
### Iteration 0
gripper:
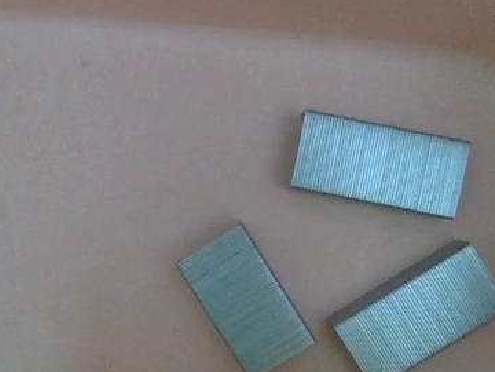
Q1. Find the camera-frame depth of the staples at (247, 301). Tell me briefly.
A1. Roughly 86 millimetres.

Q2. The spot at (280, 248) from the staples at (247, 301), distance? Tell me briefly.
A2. Best guess: 11 millimetres.

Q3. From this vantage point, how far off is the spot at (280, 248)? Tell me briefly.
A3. Its depth is about 92 millimetres.

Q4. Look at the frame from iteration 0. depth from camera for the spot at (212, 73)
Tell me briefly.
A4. It's roughly 92 millimetres from the lens.


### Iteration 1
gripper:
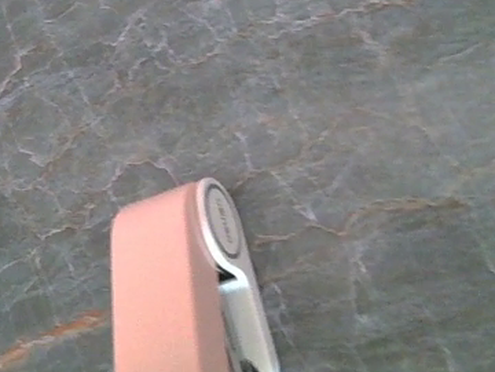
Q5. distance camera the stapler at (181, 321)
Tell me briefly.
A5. The stapler at (181, 321) sits about 116 millimetres away.

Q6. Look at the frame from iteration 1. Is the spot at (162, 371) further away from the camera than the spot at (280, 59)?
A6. No.

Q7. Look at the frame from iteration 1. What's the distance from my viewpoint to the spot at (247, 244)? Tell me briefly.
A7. Somewhere near 156 millimetres.

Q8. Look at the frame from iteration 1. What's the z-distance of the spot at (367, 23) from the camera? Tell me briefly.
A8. Roughly 151 millimetres.

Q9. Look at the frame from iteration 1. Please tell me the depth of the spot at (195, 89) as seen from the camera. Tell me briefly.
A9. It's about 166 millimetres away.

